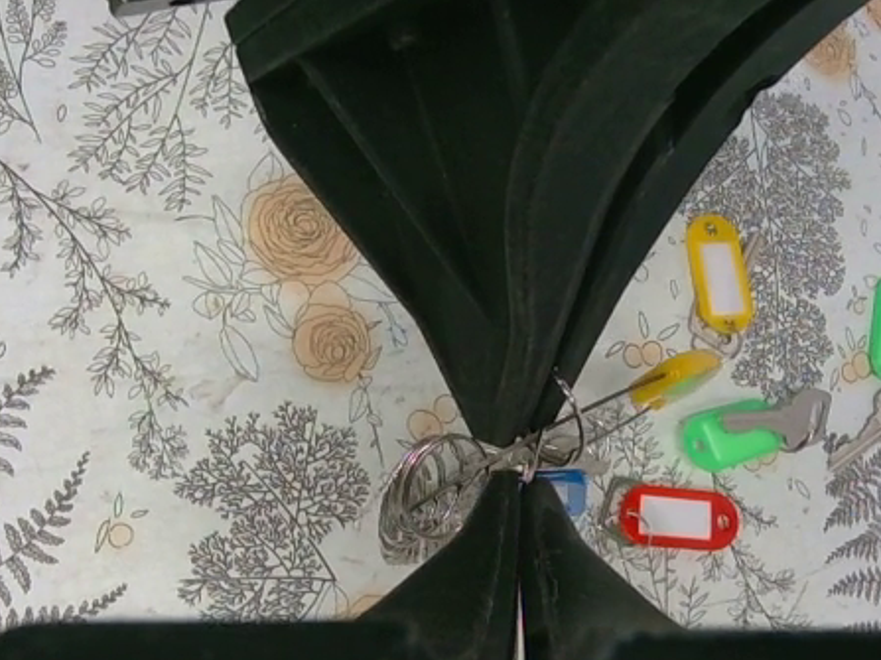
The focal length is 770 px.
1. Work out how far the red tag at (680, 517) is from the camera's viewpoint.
I'd say 0.28 m.
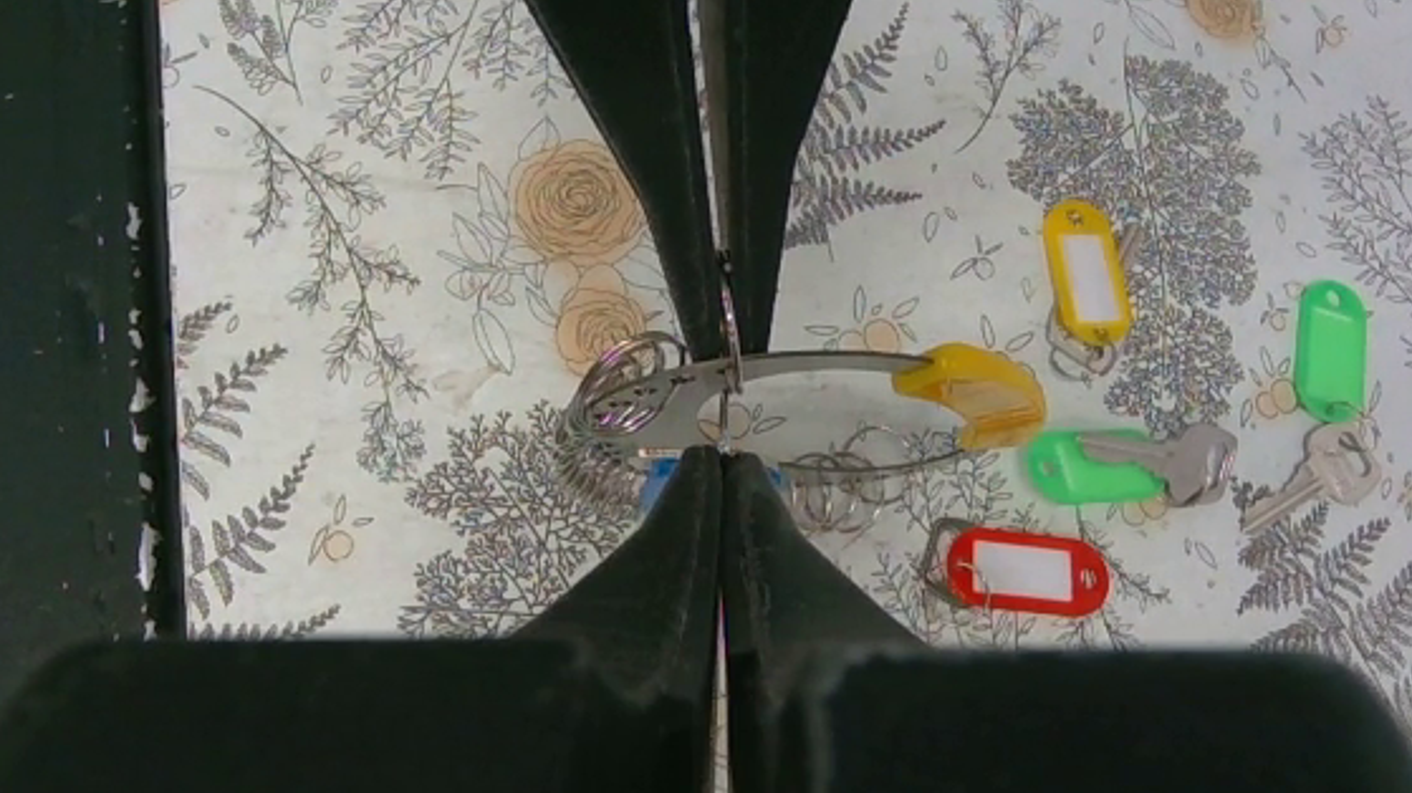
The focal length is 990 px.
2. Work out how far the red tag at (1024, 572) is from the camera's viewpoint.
I'd say 0.28 m.
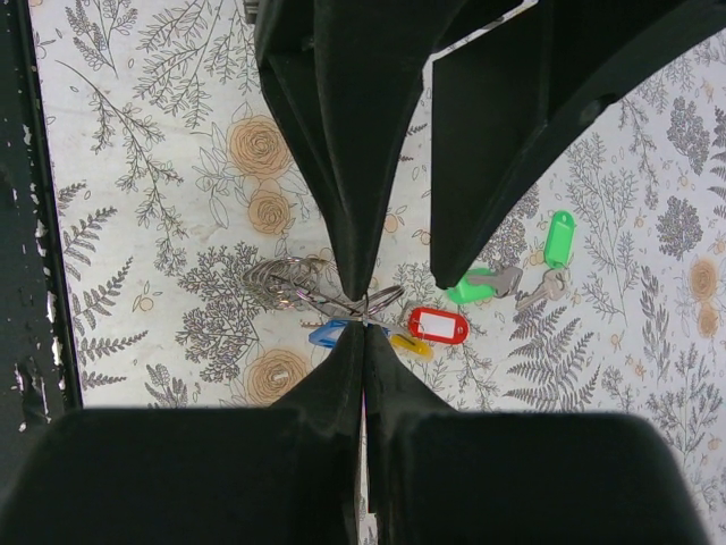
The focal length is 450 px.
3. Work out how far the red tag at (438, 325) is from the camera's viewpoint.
I'd say 0.31 m.
